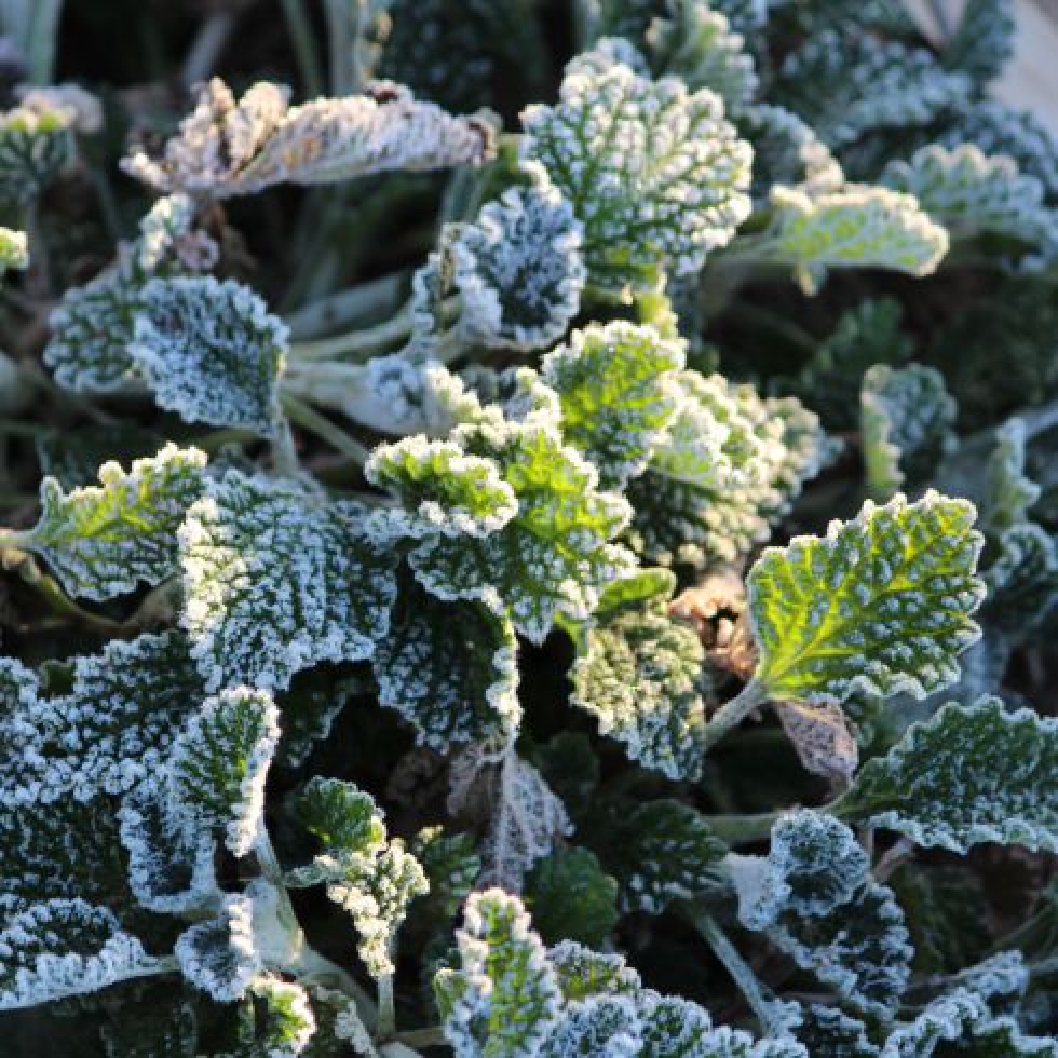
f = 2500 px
Q1. How much jaw opening does the green leaf seen at (640,169) require?
A) 6.5 cm
B) 13.5 cm
C) 1.5 cm
D) 3.1 cm
A1. D) 3.1 cm

Q2. Compute the norm of the vector from the green leaf seen at (640,169) to the green stem seen at (735,968).
A) 5.0 cm
B) 21.3 cm
C) 2.4 cm
D) 10.3 cm
A2. D) 10.3 cm

Q3. Could you estimate how far the green leaf seen at (640,169) is from the camera?
A) 50.5 cm
B) 32.4 cm
A3. B) 32.4 cm

